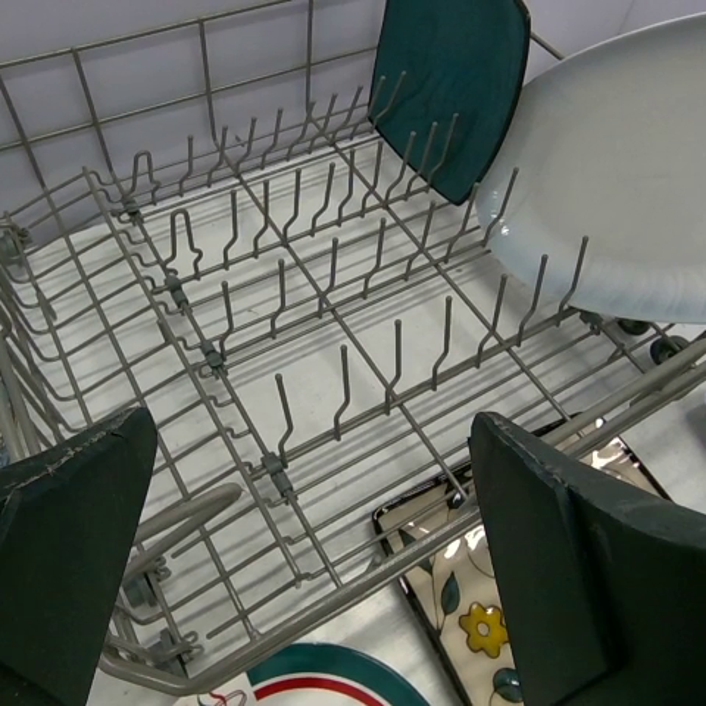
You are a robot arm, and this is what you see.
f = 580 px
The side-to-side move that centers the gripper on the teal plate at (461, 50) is 11 cm to the right.
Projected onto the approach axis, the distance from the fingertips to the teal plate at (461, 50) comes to 41 cm.
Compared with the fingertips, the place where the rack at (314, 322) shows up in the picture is higher.
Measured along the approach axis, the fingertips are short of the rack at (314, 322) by 27 cm.
